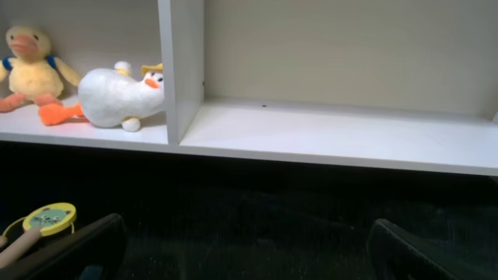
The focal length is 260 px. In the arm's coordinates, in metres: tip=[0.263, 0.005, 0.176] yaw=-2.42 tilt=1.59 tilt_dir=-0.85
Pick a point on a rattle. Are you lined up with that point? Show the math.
Rattle: pixel (43, 222)
Where the gripper would land if lowered straight down: below the picture
Gap right in the picture ≈ -0.225 m
Gap up in the picture ≈ 0.130 m
Picture right, in the arm's axes = (cos(yaw), sin(yaw)) = (cos(-2.42), sin(-2.42)) = (-0.751, -0.661)
Picture up, in the arm's axes = (-sin(yaw), cos(yaw)) = (0.661, -0.751)
Move = gap right × picture right + gap up × picture up = -0.225 × (-0.751, -0.661) + 0.130 × (0.661, -0.751) = (0.255, 0.051) m
New position = tip + move = (0.263, 0.005) + (0.255, 0.051) = (0.518, 0.056) m
Distance to move = √(0.255² + 0.051²) = 0.260 m
Lined up (within 0.02 m)? 0.260 ≥ 0.02, so no
